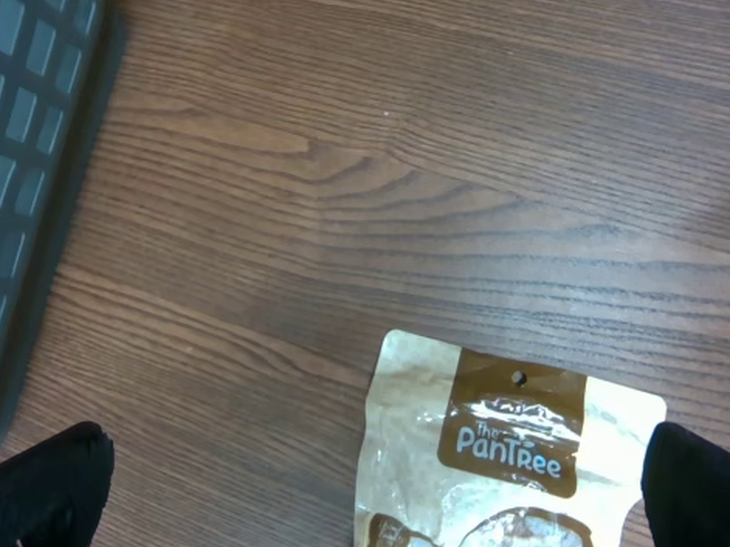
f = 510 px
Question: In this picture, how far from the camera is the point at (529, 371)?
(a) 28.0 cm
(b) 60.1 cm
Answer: (a) 28.0 cm

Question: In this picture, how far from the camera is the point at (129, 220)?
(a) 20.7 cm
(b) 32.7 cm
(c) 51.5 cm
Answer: (b) 32.7 cm

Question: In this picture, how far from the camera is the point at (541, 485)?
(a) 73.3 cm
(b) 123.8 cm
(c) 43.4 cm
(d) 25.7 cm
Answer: (d) 25.7 cm

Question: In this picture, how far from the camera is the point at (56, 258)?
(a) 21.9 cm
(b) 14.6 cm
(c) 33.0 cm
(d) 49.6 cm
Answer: (c) 33.0 cm

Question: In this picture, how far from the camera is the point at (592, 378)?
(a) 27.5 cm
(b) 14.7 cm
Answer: (a) 27.5 cm

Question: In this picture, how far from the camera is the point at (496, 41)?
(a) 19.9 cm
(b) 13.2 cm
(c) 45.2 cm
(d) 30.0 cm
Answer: (d) 30.0 cm

